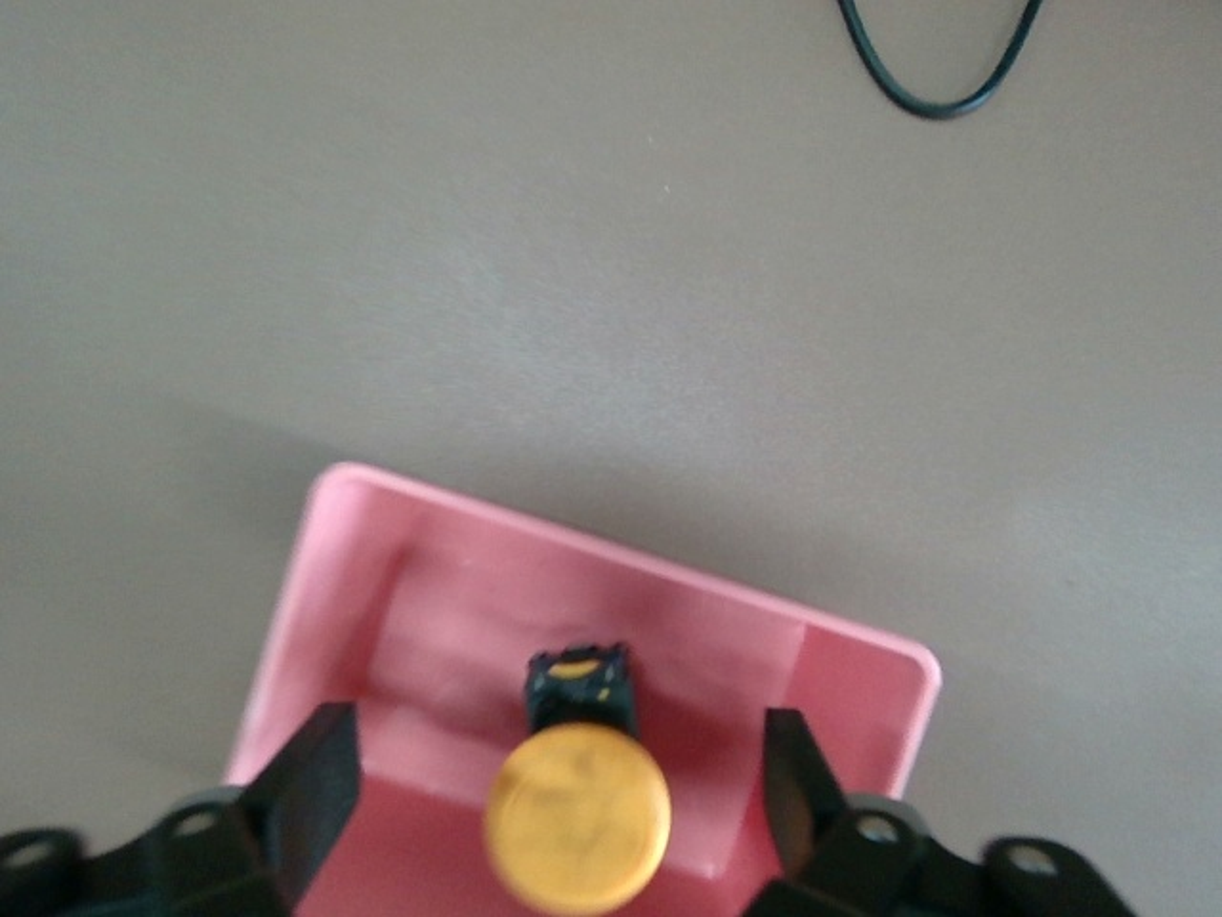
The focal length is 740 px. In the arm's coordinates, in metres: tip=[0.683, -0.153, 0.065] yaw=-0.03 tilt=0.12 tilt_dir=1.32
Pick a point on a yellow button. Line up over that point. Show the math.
Yellow button: at (579, 803)
Spot straight below the gripper: (567, 730)
Offset right in the image ≈ 0.002 m
Offset up in the image ≈ -0.013 m
Image right, in the arm's axes = (cos(yaw), sin(yaw)) = (cos(-0.03), sin(-0.03)) = (1.000, -0.030)
Image up, in the arm's axes = (-sin(yaw), cos(yaw)) = (0.030, 1.000)
Move = offset right · image right + offset up · image up = 0.002 · (1.000, -0.030) + (-0.013) · (0.030, 1.000) = (0.002, -0.013) m
Goal = tip + move = (0.683, -0.153) + (0.002, -0.013) = (0.685, -0.166) m
Length of the move = √(0.002² + (-0.013)²) = 0.013 m
Lined up to begin with (within 0.02 m)? 0.013 < 0.02, so yes
